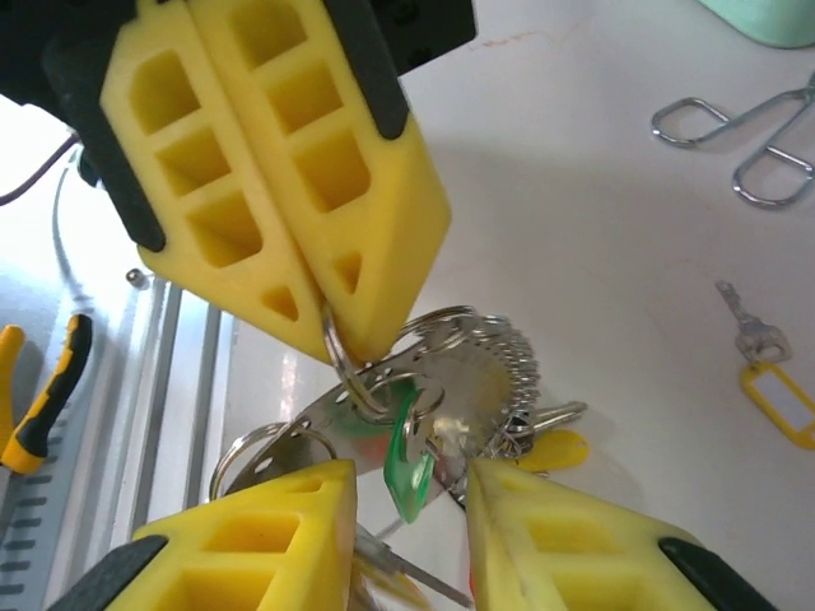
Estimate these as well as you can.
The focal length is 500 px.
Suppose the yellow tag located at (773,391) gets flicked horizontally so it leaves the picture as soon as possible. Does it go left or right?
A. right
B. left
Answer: A.
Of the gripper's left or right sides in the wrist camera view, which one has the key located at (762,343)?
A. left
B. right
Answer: B.
